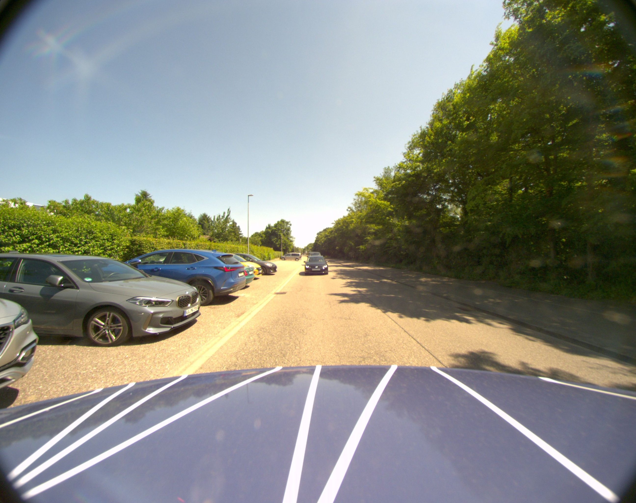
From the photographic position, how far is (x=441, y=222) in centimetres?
2041

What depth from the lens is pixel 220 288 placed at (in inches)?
255

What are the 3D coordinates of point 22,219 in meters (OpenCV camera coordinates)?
(-8.45, -0.97, 6.36)

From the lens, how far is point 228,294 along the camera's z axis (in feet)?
21.8

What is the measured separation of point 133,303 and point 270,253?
38074 millimetres

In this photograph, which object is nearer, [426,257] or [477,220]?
[477,220]

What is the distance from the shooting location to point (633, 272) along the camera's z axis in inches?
279

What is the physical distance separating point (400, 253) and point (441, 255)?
764 cm

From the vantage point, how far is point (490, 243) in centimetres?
1201

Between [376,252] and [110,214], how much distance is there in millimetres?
31502

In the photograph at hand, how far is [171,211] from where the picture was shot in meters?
15.2

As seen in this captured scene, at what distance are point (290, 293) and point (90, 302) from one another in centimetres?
685

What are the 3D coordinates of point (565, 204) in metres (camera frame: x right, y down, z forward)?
(8.13, -1.64, 7.38)

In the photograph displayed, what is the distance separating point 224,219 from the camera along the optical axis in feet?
94.2

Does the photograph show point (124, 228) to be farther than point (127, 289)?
Yes

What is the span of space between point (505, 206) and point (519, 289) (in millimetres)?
5122

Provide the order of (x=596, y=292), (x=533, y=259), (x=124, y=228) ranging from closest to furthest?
1. (x=596, y=292)
2. (x=533, y=259)
3. (x=124, y=228)

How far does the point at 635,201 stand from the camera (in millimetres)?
5998

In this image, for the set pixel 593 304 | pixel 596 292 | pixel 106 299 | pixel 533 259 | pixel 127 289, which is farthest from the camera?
pixel 533 259

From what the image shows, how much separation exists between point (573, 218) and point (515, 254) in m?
4.54

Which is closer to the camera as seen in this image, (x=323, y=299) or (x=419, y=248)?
(x=323, y=299)

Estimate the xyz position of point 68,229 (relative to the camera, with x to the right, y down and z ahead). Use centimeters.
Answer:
(-854, -83, 762)

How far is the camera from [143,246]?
1166cm
